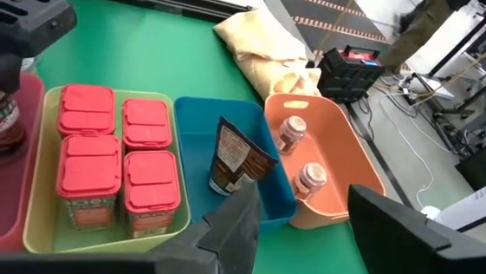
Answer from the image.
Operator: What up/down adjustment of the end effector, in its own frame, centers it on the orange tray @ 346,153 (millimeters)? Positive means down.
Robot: 117
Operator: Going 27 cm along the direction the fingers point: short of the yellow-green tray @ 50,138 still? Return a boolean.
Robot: false
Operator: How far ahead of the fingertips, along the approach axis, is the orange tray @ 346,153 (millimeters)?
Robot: 331
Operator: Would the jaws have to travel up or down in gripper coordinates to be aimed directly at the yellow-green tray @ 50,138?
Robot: down
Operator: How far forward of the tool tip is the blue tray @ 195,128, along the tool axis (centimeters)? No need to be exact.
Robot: 30
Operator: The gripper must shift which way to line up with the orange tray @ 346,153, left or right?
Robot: right
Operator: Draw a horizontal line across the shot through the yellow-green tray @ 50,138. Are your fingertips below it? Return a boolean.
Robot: true
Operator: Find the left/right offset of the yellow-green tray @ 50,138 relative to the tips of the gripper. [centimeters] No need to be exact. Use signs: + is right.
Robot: -24
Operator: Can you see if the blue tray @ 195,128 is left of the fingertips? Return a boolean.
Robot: true
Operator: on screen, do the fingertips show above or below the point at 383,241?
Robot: above
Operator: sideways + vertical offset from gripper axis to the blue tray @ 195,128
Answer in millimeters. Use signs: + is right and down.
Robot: [-137, 65]
